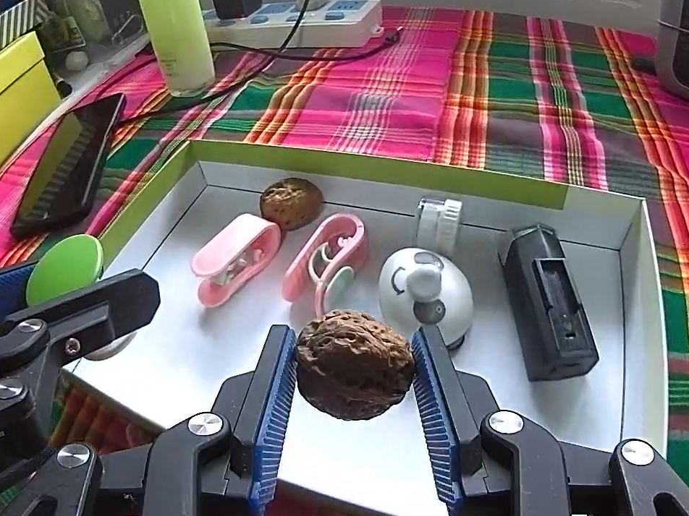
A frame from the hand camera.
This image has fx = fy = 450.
From the camera's view, is it untrue that the light-green bottle at pixel (175, 14) is not to the right of the brown walnut? Return JSON. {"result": "no"}
If something moved straight from the lens to each object at the same pace, which trip, to the light-green bottle at pixel (175, 14) or the pink-and-white clip at pixel (328, 265), would be quicker? Return JSON. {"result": "the pink-and-white clip"}
Is less or more of the pink clip at pixel (237, 259) found on the photo's right half than on its left half? Return JSON. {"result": "less"}
If the pink-and-white clip at pixel (328, 265) and the light-green bottle at pixel (175, 14) were packed in a box in reverse order from how the photo shows them, which side would the light-green bottle at pixel (175, 14) be on, left or right? Return JSON. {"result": "right"}
To hold on to the pink clip at pixel (237, 259) with a single half-width crop, which side should I cut away, right or left? Return JSON. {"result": "right"}
With only the camera's flash as light, would the white power strip receive less flash light than the small white cylinder at pixel (441, 217)? Return JSON. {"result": "yes"}
